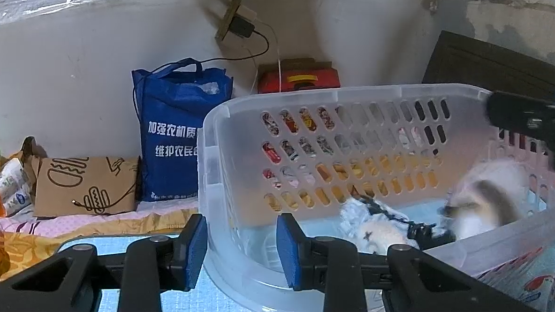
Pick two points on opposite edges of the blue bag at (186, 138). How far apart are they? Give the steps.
True size ~ 36.8 cm
Endpoints: (180, 60), (191, 196)
Size in the image = sqrt((191 - 180)**2 + (196 - 60)**2) = 136 px
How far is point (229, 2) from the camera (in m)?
0.912
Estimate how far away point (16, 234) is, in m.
0.661
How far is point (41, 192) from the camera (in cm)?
85.6
